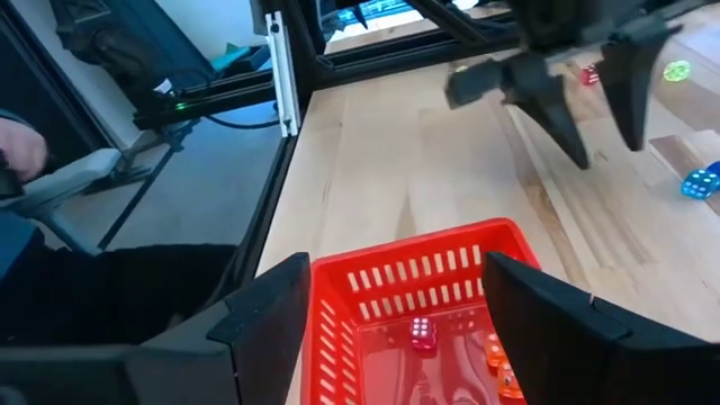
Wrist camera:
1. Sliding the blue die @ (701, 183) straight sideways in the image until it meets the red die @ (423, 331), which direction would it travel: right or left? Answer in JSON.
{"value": "left"}
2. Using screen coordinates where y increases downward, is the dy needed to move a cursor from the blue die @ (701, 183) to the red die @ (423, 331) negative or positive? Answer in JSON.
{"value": "positive"}
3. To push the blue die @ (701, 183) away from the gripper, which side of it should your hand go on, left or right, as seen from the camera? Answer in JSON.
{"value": "left"}
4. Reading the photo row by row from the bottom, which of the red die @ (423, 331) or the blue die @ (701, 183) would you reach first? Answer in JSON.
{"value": "the red die"}
